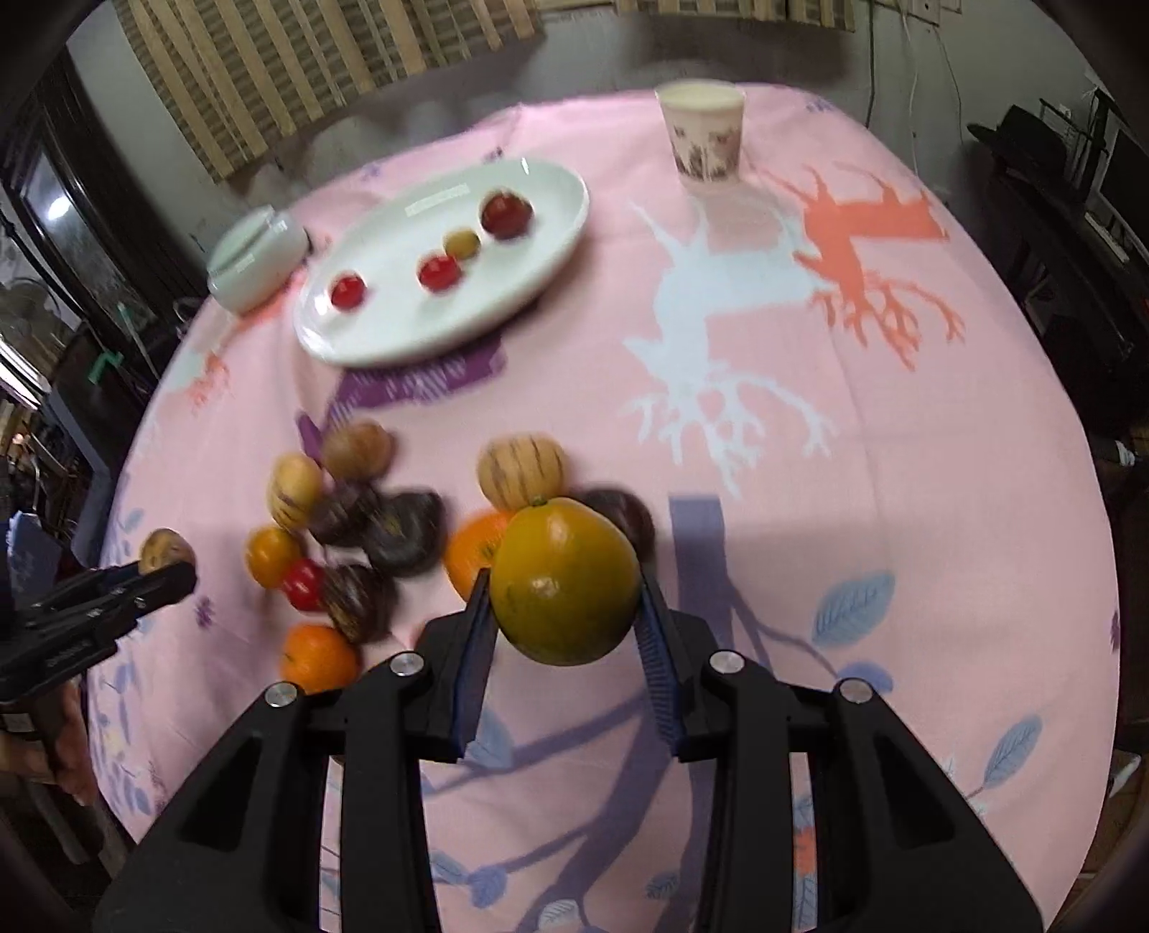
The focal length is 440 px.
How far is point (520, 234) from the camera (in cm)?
31.3
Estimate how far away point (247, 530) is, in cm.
25.8
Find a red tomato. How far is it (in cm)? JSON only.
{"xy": [301, 584], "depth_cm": 20.4}
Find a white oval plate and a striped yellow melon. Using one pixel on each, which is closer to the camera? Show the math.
White oval plate: at (401, 322), depth: about 30.0 cm
Striped yellow melon: at (524, 468), depth: about 18.6 cm
Compare the depths: 18.6 < 30.0
Closer: striped yellow melon
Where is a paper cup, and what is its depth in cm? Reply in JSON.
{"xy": [700, 111], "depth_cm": 23.0}
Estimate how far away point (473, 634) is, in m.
0.09
